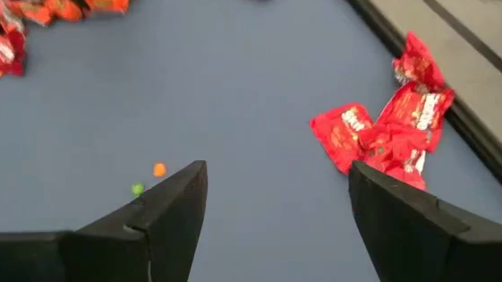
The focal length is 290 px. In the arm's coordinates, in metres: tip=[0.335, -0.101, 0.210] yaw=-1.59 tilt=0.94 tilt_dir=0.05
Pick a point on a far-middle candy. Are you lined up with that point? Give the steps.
Far-middle candy: at (395, 134)
Going straight down, the gripper lands at: (283, 256)
Gap right in the picture ≈ 0.130 m
Gap up in the picture ≈ 0.119 m
Picture right, in the arm's axes = (cos(yaw), sin(yaw)) = (cos(-1.59), sin(-1.59)) = (-0.019, -1.000)
Picture up, in the arm's axes = (-sin(yaw), cos(yaw)) = (1.000, -0.019)
Move = gap right × picture right + gap up × picture up = 0.130 × (-0.019, -1.000) + 0.119 × (1.000, -0.019) = (0.117, -0.132) m
Target = tip + move = (0.335, -0.101) + (0.117, -0.132) = (0.452, -0.233) m
Distance to move = √(0.117² + (-0.132)²) = 0.176 m
Lined up (within 0.02 m)? 0.176 ≥ 0.02, so no
